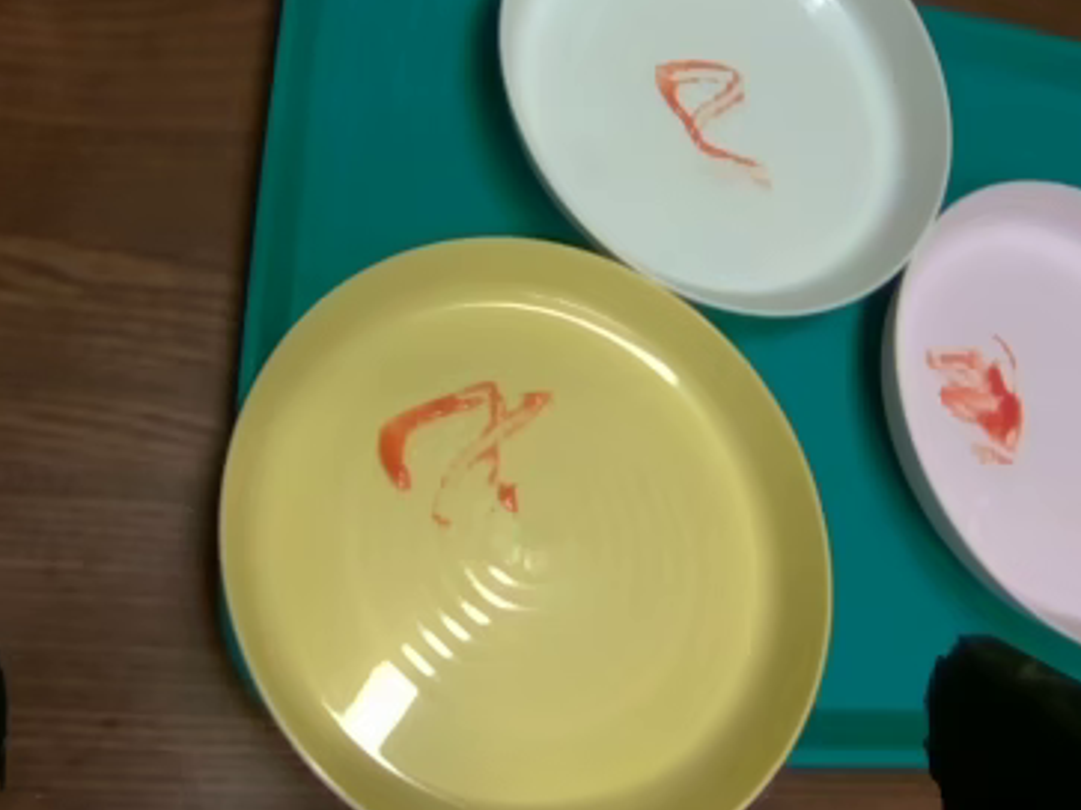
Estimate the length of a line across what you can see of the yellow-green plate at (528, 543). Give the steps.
Real size ≈ 18.2 cm
Edges: (221, 553), (826, 553)
Size in the image = 826 - 221 = 605 px
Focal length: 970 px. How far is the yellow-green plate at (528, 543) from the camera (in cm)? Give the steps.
Distance from the camera = focal length * real size / size in the image = 970 * 18.2 / 605 = 29.2 cm
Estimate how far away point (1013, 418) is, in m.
0.370
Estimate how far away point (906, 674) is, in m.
0.325
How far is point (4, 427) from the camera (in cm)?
27.6
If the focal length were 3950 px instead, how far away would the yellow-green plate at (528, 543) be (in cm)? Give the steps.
Distance from the camera = focal length * real size / size in the image = 3950 * 18.2 / 605 = 118.8 cm
